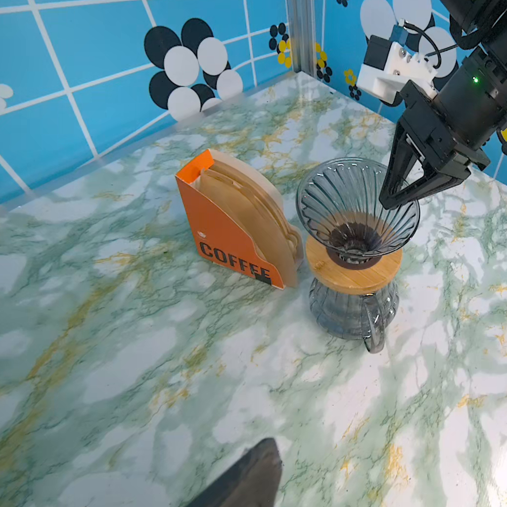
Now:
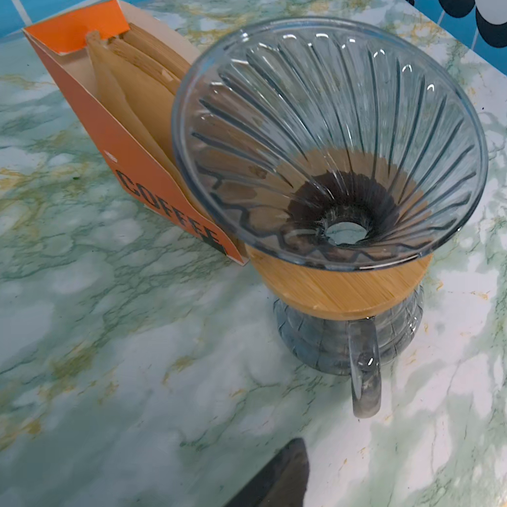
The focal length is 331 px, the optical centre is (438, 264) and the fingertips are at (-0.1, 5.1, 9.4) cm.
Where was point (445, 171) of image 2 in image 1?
[402, 215]
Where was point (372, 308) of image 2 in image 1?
[376, 284]
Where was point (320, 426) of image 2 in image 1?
[348, 371]
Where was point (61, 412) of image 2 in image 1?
[197, 384]
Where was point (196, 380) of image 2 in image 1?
[270, 356]
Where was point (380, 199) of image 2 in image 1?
[371, 235]
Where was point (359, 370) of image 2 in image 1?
[372, 320]
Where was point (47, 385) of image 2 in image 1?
[185, 371]
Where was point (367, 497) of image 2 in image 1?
[382, 404]
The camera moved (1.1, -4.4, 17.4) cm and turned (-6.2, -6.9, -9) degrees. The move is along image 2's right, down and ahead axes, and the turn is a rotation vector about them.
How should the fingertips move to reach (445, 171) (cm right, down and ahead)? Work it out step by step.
Match in image 1: (402, 215)
Lens distortion: small
With the camera's turn undone = (402, 215) rotated by (6.2, 6.9, 9) degrees = (453, 176)
Shift in x = 453 - 445 = 8 px, too small to triangulate
Estimated depth ≈ 14.8 cm
Right of the camera ≈ 0.3 cm
Down from the camera ≈ -3.9 cm
From the fingertips = (right, down, depth) - fingertips = (0.3, -3.9, 14.8) - (-0.1, 5.1, 9.4) = (0.4, -9.0, 5.4) cm
Is that point where the fingertips would close? no
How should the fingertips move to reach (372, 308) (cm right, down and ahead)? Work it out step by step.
Match in image 1: (376, 284)
Lens distortion: small
With the camera's turn undone = (376, 284) rotated by (6.2, 6.9, 9) degrees = (417, 242)
Shift in y = 242 - 308 = -66 px
Pixels from centre = 242 - 264 = -22 px
Depth = (focal length × move down - pixels from centre × move ahead) / shift = (331 × (-4.4) - (-22) × 17.4) / (-66) = (-1456.4 - (-382.8)) / (-66) = -1073.6 / (-66) = 16.3 cm
Right of the camera ≈ -3.3 cm
Down from the camera ≈ 2.0 cm
From the fingertips = (right, down, depth) - fingertips = (-3.3, 2.0, 16.3) - (-0.1, 5.1, 9.4) = (-3.2, -3.1, 6.9) cm
Is that point where the fingertips would close? no
